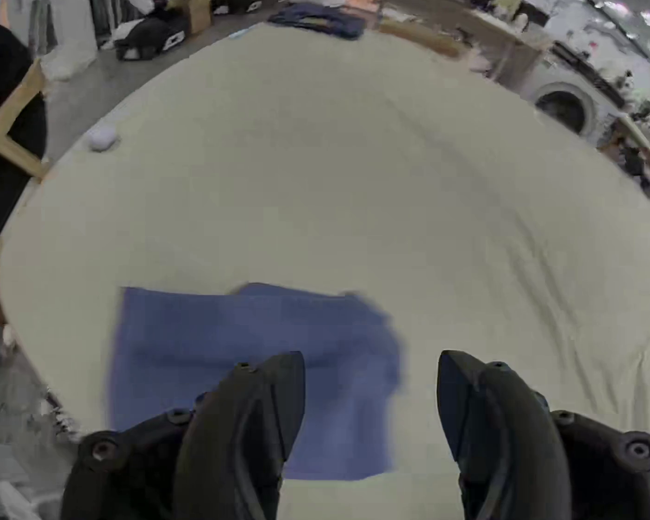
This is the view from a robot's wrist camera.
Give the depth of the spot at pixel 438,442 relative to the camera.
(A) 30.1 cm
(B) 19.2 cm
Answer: B
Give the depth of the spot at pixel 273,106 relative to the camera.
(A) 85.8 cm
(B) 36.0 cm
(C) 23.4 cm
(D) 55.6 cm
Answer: B
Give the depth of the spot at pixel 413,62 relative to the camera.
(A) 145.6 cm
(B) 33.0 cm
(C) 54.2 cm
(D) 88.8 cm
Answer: C
